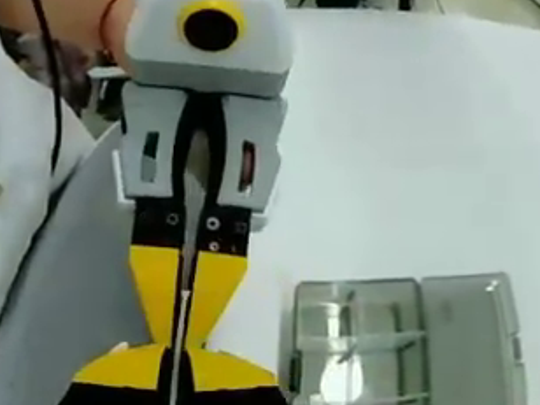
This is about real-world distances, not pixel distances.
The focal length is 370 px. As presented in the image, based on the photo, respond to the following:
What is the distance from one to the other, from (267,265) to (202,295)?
236 mm

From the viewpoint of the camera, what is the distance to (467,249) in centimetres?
38.2

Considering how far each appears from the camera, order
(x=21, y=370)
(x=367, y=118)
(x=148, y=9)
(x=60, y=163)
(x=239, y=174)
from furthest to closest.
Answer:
(x=367, y=118)
(x=60, y=163)
(x=21, y=370)
(x=239, y=174)
(x=148, y=9)

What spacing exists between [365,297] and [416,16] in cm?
65.6

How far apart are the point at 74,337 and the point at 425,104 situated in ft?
1.785

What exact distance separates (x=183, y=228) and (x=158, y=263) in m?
0.018

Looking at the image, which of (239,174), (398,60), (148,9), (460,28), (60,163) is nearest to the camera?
(148,9)

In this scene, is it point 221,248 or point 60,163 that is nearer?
point 221,248

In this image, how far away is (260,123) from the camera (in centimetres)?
17.6

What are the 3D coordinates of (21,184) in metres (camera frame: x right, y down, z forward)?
(-0.151, -0.010, 0.191)

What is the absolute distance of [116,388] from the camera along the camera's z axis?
7.7 centimetres

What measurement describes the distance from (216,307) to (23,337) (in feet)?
0.514

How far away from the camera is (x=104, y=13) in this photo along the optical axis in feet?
0.696

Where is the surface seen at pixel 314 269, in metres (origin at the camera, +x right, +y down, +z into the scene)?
(0.047, 0.067, 0.376)

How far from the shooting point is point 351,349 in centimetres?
32.3

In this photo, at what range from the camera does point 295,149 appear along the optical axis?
0.475 meters

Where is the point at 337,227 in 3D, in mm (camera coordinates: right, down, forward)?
(75, 27, 405)

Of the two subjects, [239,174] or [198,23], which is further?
[239,174]

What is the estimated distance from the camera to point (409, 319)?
0.319m

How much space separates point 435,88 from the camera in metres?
0.551

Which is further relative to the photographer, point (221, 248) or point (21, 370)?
point (21, 370)

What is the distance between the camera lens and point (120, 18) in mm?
207

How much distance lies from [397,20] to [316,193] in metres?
0.507
